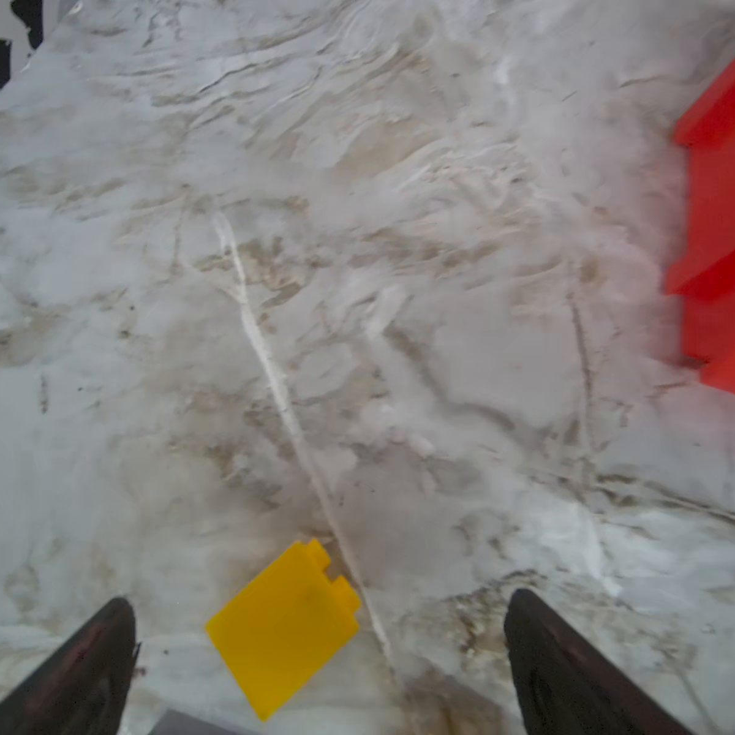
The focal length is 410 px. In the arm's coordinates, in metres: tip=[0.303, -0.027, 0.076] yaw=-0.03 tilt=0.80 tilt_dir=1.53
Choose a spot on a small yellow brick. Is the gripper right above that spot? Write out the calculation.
Small yellow brick: at (282, 626)
Spot straight below the gripper: (313, 603)
Gap right in the picture ≈ -0.010 m
Gap up in the picture ≈ -0.006 m
Picture right, in the arm's axes = (cos(yaw), sin(yaw)) = (cos(-0.03), sin(-0.03)) = (1.000, -0.030)
Picture up, in the arm's axes = (-sin(yaw), cos(yaw)) = (0.030, 1.000)
Move = gap right × picture right + gap up × picture up = -0.010 × (1.000, -0.030) + (-0.006) × (0.030, 1.000) = (-0.010, -0.006) m
Goal = tip + move = (0.303, -0.027) + (-0.010, -0.006) = (0.293, -0.033) m
Length of the move = √((-0.010)² + (-0.006)²) = 0.012 m
Lined up (within 0.02 m)? 0.012 < 0.02, so yes
